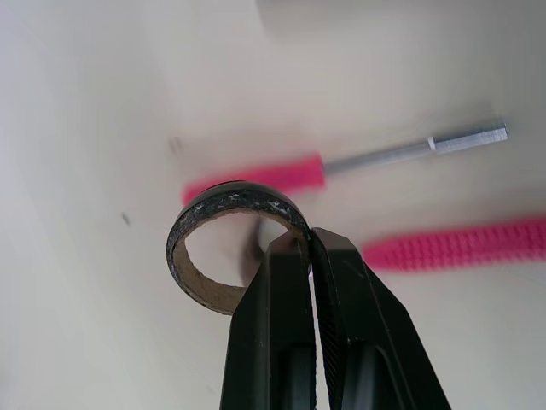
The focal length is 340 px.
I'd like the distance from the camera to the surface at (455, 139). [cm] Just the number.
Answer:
16.4
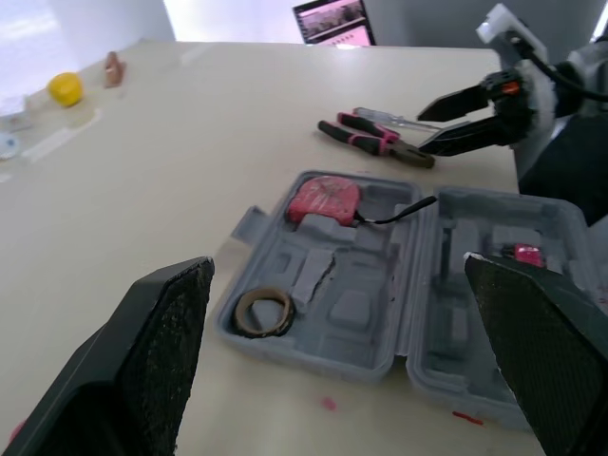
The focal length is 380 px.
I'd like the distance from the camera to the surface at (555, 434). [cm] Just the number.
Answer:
6.8
